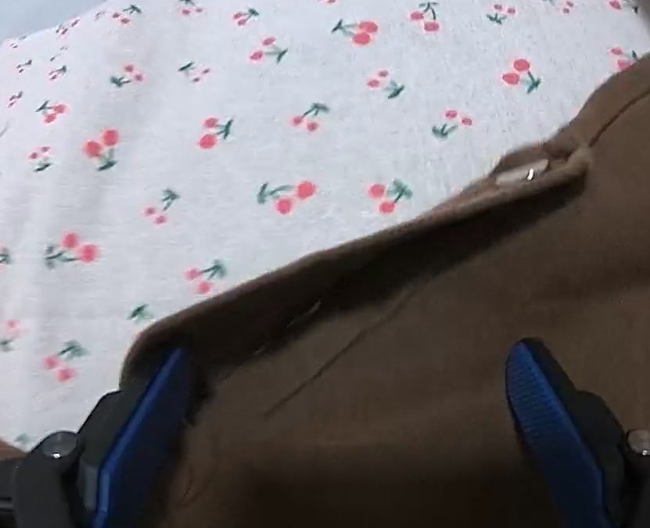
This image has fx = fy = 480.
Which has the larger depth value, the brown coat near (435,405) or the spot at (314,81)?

The spot at (314,81) sits farther back.

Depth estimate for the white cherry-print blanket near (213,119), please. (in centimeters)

Around 14.1 cm.

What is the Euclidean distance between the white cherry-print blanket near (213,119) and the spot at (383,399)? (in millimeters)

It comes to 97 mm.

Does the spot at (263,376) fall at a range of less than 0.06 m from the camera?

No

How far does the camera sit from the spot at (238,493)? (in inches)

It's 3.9 in away.

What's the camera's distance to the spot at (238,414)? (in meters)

It's 0.106 m away.

